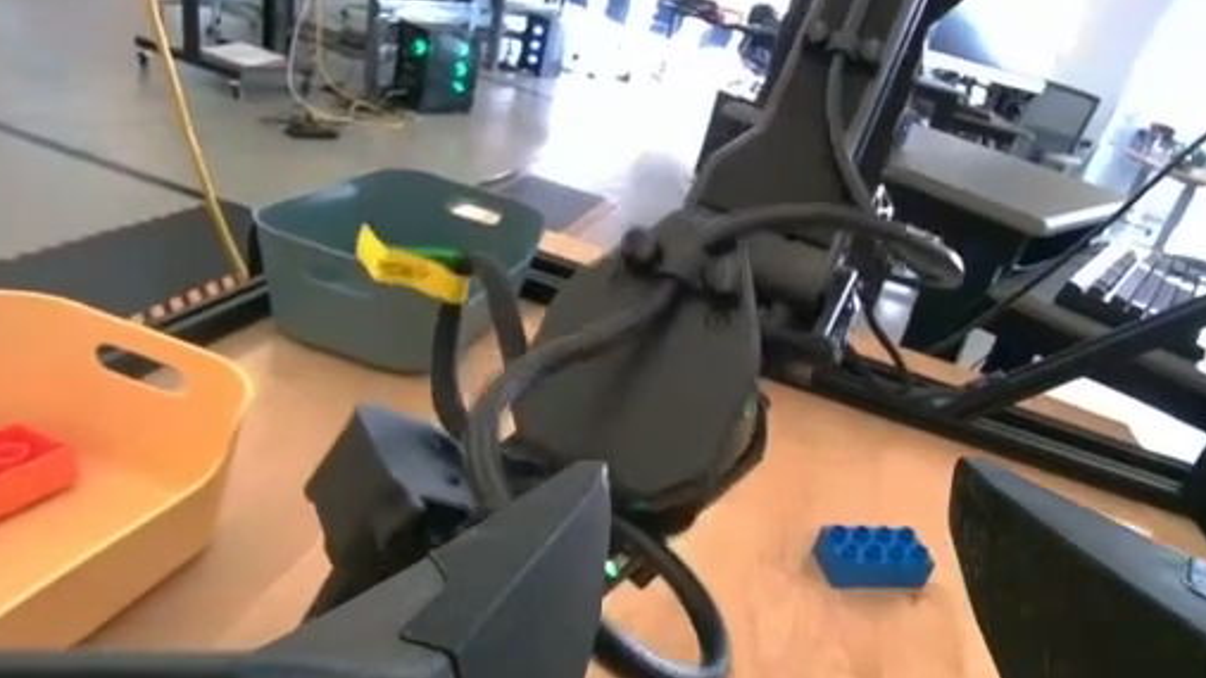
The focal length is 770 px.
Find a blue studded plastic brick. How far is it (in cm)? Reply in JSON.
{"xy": [869, 555], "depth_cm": 44.0}
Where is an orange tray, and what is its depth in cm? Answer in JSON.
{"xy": [108, 407], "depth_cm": 35.0}
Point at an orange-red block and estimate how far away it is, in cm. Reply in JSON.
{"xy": [8, 469], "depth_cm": 31.9}
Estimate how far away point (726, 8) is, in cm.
454.8
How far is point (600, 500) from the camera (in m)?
0.103
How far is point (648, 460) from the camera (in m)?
0.203
